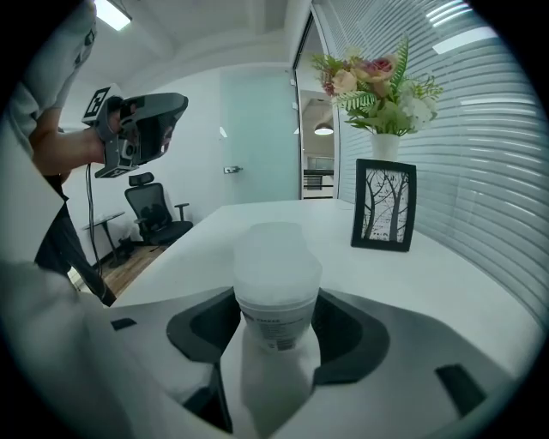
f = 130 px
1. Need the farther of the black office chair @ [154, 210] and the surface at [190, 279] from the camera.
The black office chair @ [154, 210].
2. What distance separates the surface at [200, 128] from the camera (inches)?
Approximately 50 inches.
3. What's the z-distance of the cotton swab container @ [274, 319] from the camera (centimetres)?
Approximately 6 centimetres.
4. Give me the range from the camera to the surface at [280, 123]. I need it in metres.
Approximately 1.32 metres.
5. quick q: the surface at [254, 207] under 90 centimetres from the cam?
Yep.
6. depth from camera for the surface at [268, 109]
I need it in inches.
Approximately 49 inches.
